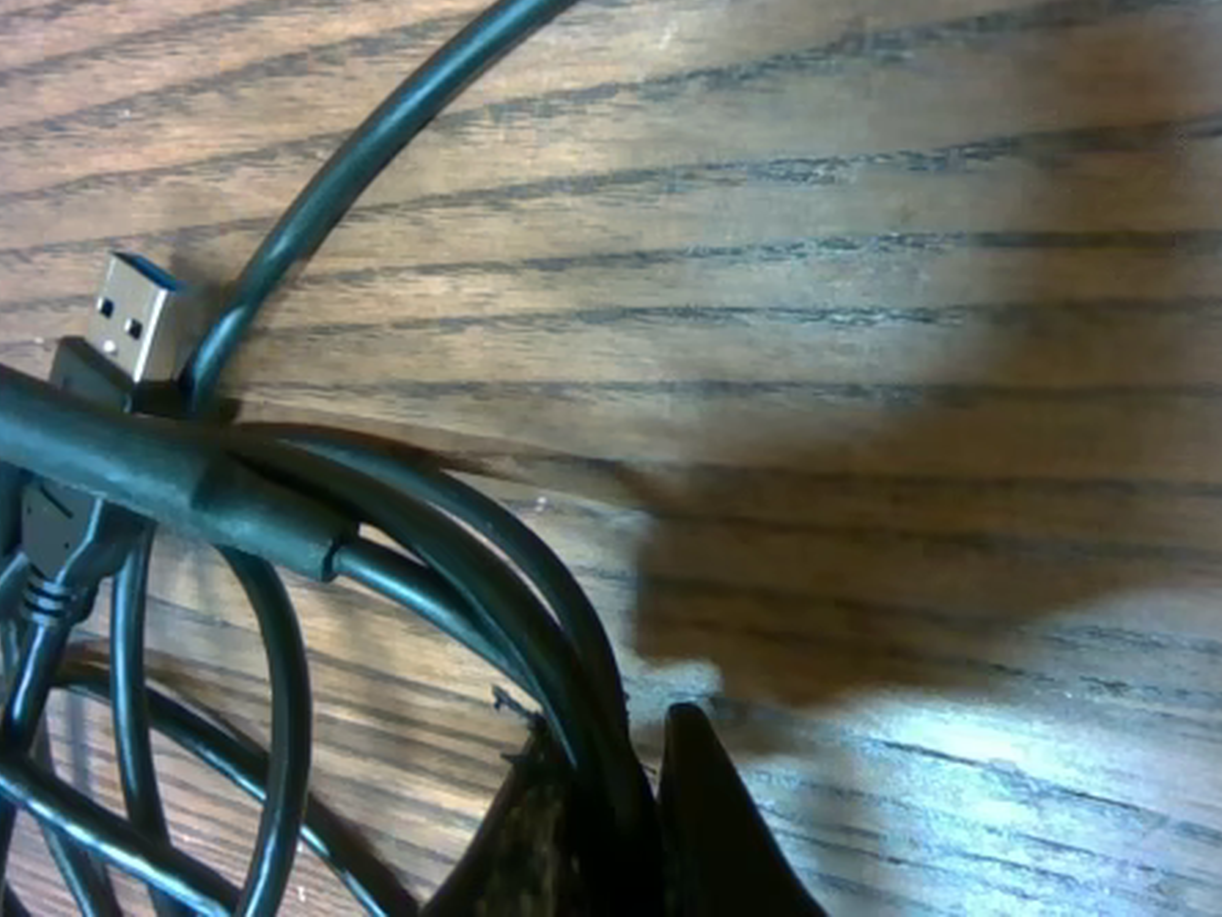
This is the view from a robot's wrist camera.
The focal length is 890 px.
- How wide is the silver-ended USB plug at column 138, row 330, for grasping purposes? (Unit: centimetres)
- 1.3 centimetres.
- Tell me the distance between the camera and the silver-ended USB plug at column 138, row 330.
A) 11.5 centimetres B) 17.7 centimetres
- A
